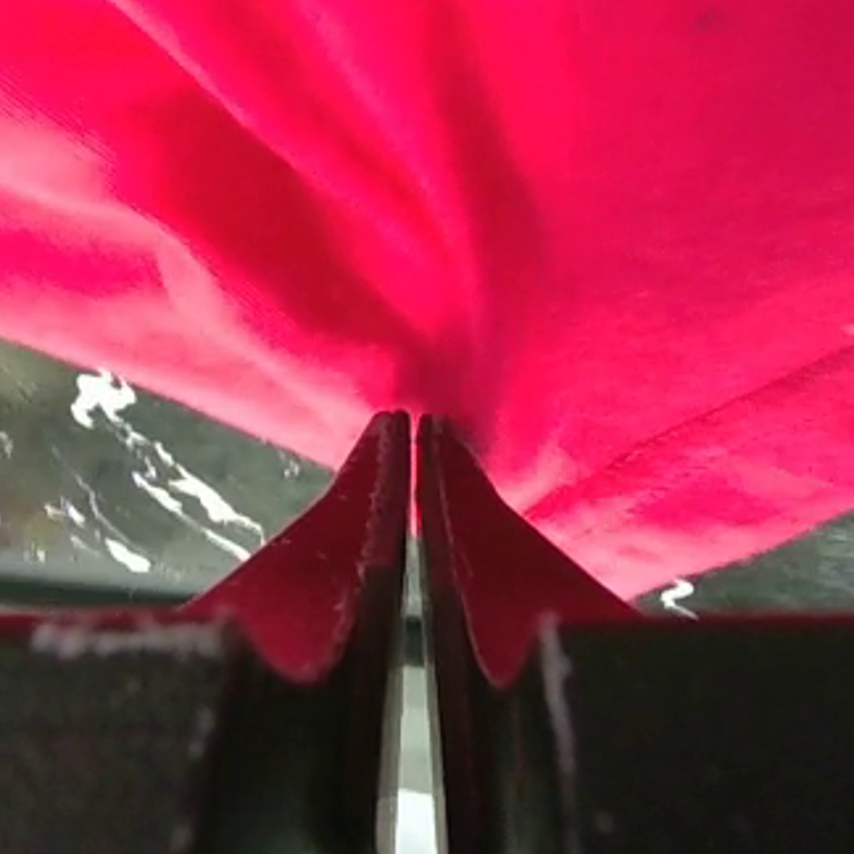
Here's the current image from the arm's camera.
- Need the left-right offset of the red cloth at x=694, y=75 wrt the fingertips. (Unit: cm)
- Roughly 3.1 cm right.
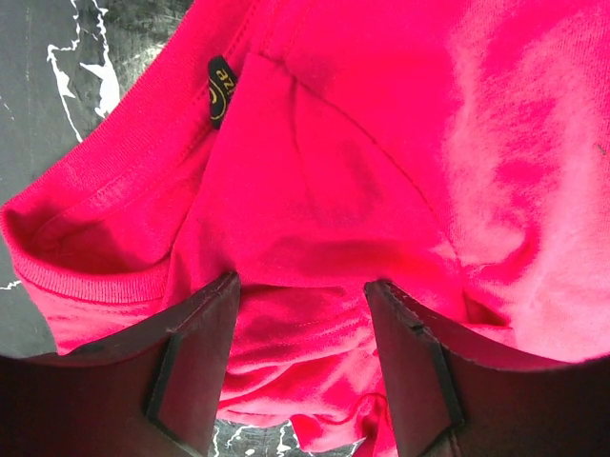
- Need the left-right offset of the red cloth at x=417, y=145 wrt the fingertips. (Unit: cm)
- Roughly 3.7 cm right.
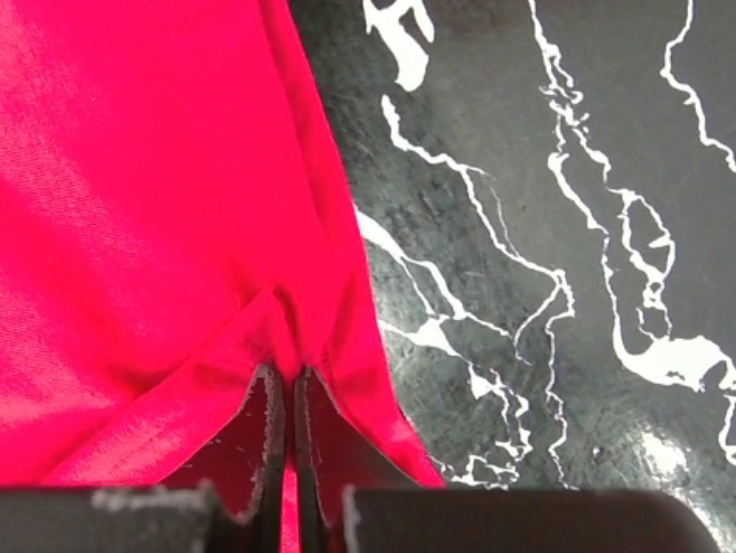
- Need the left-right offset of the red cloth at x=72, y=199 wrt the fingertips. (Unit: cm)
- Roughly 4.7 cm left.
